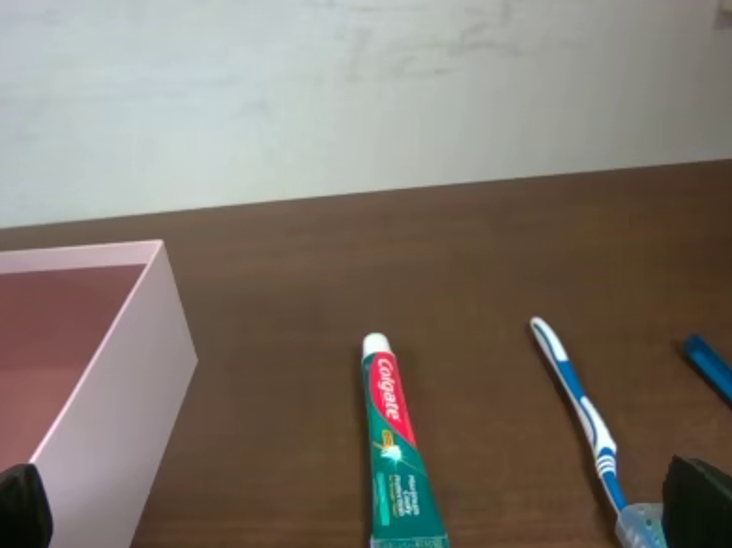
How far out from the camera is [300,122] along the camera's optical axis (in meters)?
0.594

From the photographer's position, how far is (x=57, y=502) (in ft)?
0.732

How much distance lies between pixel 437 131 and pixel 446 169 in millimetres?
41

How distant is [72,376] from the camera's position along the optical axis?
1.309ft

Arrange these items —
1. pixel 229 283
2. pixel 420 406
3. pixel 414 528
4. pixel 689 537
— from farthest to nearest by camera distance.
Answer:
pixel 229 283, pixel 420 406, pixel 414 528, pixel 689 537

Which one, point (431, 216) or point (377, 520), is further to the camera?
point (431, 216)

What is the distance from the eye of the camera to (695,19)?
0.560m

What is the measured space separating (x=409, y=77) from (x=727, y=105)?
0.312 metres

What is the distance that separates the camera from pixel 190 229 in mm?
587

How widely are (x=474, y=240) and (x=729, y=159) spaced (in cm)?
30.7

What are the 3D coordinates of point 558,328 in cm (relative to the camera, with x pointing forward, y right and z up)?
(40.6, 12.6, -3.6)

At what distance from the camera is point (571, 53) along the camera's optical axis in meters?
0.571

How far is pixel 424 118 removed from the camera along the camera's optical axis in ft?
1.958

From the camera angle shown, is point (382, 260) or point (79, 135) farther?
point (79, 135)

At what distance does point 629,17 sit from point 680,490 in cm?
57.6

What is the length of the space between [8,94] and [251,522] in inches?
19.58

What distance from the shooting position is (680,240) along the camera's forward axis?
0.491 meters

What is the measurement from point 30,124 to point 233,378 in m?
0.382

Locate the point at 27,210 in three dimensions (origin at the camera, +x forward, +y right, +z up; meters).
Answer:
(0.627, -0.361, 0.068)

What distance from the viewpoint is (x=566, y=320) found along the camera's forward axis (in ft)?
1.349

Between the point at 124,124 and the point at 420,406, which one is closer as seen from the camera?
the point at 420,406

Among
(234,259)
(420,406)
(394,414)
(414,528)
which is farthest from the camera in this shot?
(234,259)

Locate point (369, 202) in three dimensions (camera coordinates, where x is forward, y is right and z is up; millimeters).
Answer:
(604, 3, 70)
